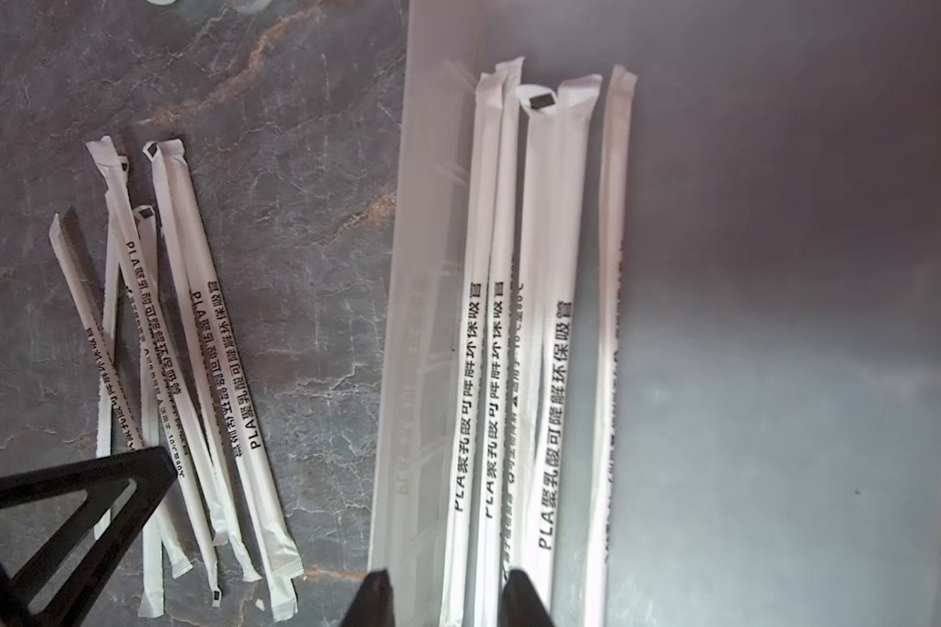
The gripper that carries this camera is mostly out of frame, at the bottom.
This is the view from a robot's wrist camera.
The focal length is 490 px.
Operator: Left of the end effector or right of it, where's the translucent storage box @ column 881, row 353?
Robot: right
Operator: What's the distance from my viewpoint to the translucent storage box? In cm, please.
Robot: 15.2
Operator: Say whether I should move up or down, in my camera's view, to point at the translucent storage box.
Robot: up
